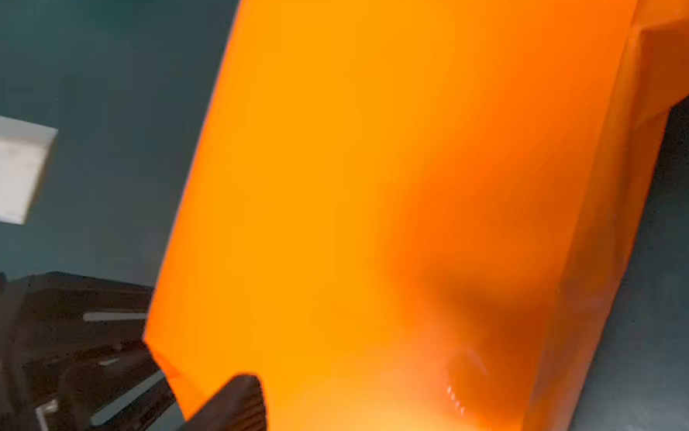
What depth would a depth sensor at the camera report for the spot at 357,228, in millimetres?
~141 mm
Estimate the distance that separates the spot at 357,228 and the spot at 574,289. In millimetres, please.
~56 mm
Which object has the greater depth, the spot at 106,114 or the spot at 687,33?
The spot at 106,114
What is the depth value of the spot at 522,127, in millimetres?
~111 mm
